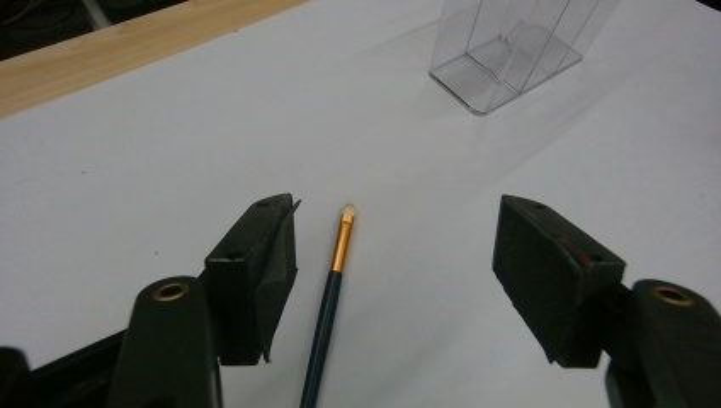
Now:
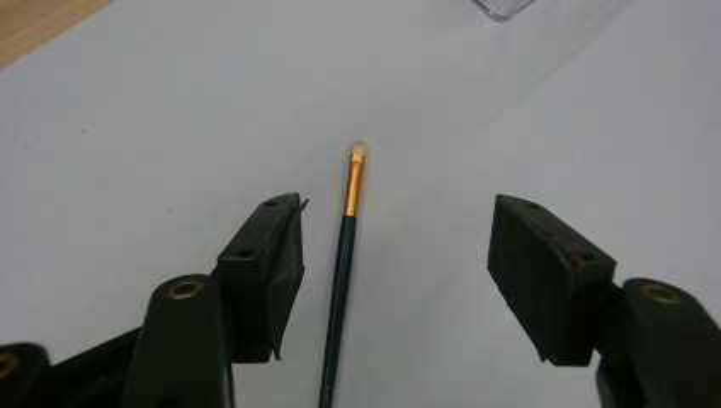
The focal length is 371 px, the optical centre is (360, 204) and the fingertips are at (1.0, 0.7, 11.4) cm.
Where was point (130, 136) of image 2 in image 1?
[128, 181]
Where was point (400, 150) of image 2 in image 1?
[387, 215]
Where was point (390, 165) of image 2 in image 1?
[377, 228]
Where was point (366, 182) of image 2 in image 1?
[354, 241]
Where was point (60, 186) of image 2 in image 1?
[47, 221]
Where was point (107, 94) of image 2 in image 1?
[113, 142]
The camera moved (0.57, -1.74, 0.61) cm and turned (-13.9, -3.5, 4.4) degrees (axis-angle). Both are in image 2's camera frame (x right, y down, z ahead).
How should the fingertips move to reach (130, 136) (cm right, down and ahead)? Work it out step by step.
In image 1: (128, 181)
Lens distortion: small
Corrected for the turn = (128, 181) rotated by (13.9, 3.5, -4.4) degrees = (146, 108)
Disparity in y = 108 - 136 = -28 px
Pixels from centre = 108 - 204 = -96 px
Depth = (focal length · move down - pixels from centre · move ahead) / disparity = (371 · (-1.74) - (-96) · 0.61) / (-28) = (-645.54 - (-58.56)) / (-28) = -586.98 / (-28) = 21.0 cm
Right of the camera ≈ -13.2 cm
Down from the camera ≈ -3.9 cm
From the fingertips = (right, down, depth) - fingertips = (-13.2, -3.9, 21.0) - (1.0, 0.7, 11.4) = (-14.2, -4.6, 9.6) cm
Between the fingers? no
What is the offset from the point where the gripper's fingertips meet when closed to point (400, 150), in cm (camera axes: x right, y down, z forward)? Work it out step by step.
In image 1: (387, 215)
Lens distortion: small
Corrected for the turn = (387, 215) rotated by (13.9, 3.5, -4.4) degrees = (408, 121)
Disparity in y = 121 - 150 = -29 px
Pixels from centre = 121 - 204 = -83 px
Depth = (focal length · move down - pixels from centre · move ahead) / disparity = (371 · (-1.74) - (-83) · 0.61) / (-29) = (-645.54 - (-50.63)) / (-29) = -594.91 / (-29) = 20.5 cm
Right of the camera = (x - centre x) · depth / focal length = (400 - 360) · 20.5 / 371 = 2.2 cm
Down from the camera = (y - centre y) · depth / focal length = (150 - 204) · 20.5 / 371 = -3.0 cm
From the fingertips = (right, down, depth) - fingertips = (2.2, -3.0, 20.5) - (1.0, 0.7, 11.4) = (1.2, -3.7, 9.1) cm
Between the fingers? no
